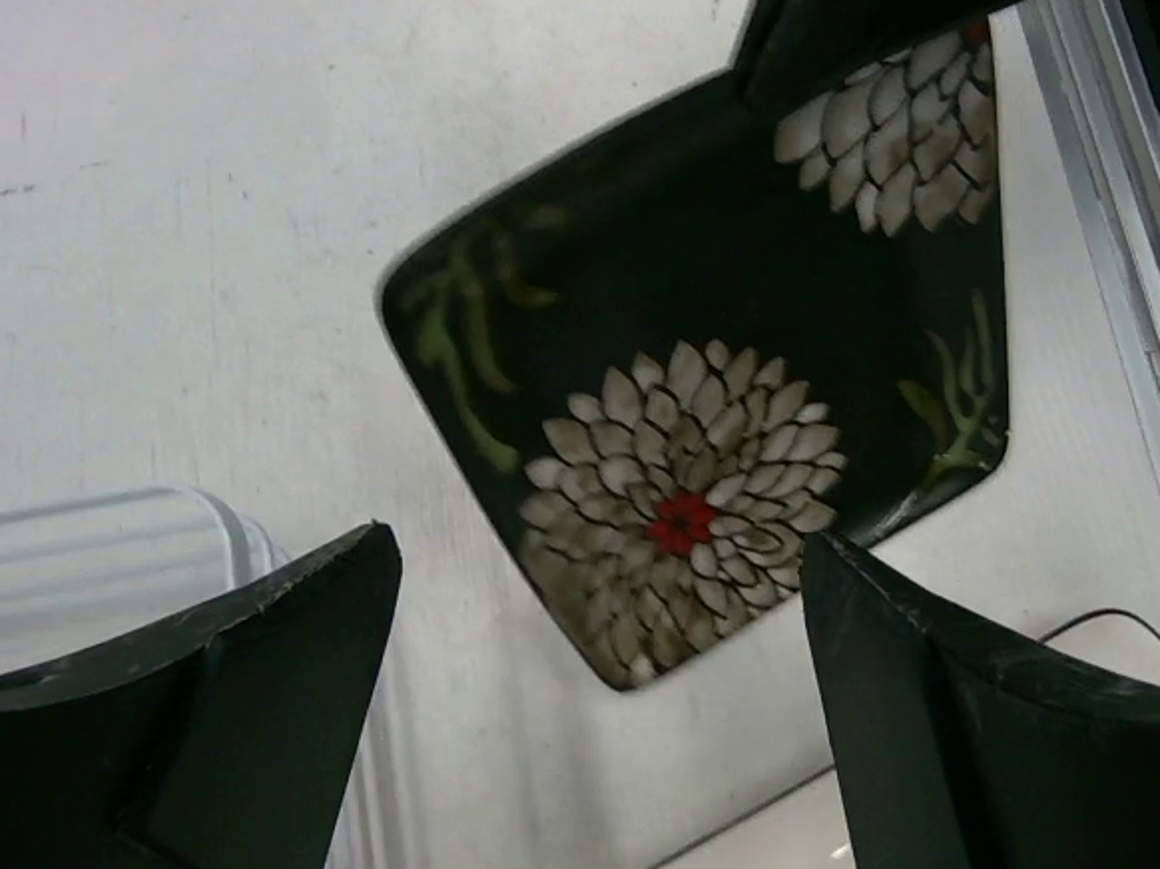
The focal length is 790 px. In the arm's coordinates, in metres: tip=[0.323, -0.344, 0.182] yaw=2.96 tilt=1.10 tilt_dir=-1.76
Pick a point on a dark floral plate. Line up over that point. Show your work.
Dark floral plate: pixel (710, 343)
Spot straight below the gripper: (609, 587)
Error right in the picture: about 0.033 m
Error up in the picture: about 0.076 m
Picture right, in the arm's axes = (cos(yaw), sin(yaw)) = (cos(2.96), sin(2.96)) = (-0.984, 0.181)
Picture up, in the arm's axes = (-sin(yaw), cos(yaw)) = (-0.181, -0.984)
Move = error right * picture right + error up * picture up = 0.033 * (-0.984, 0.181) + 0.076 * (-0.181, -0.984) = (-0.046, -0.069) m
Target = tip + move = (0.323, -0.344) + (-0.046, -0.069) = (0.277, -0.413) m
Distance to move = sqrt((-0.046)^2 + (-0.069)^2) = 0.083 m
Already lined up (within 0.02 m)? 0.083 >= 0.02, so no
